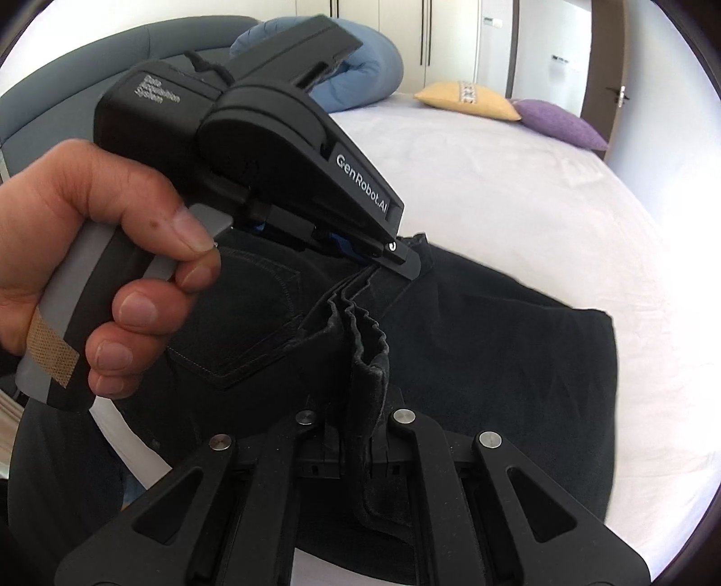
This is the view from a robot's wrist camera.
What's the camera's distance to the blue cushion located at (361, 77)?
81.6 cm

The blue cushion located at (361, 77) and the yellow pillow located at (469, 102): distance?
49.9 cm

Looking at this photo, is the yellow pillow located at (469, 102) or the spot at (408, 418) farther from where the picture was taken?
The yellow pillow located at (469, 102)

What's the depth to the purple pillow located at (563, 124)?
75.9 cm

